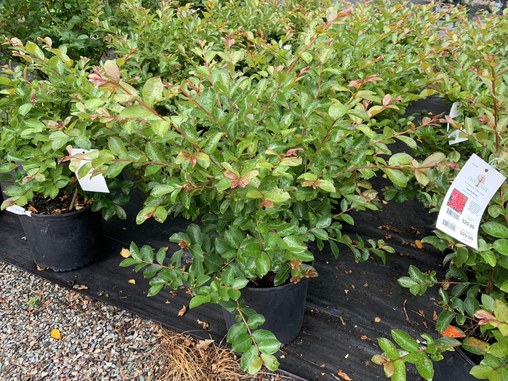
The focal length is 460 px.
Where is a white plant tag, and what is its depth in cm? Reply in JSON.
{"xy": [468, 200], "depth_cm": 102.1}
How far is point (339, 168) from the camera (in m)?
1.178
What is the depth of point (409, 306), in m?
1.598
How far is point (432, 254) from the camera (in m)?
1.838
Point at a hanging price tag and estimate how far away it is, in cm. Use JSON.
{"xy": [88, 178], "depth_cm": 138.8}
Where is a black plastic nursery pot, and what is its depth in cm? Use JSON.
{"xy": [277, 308], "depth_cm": 132.3}
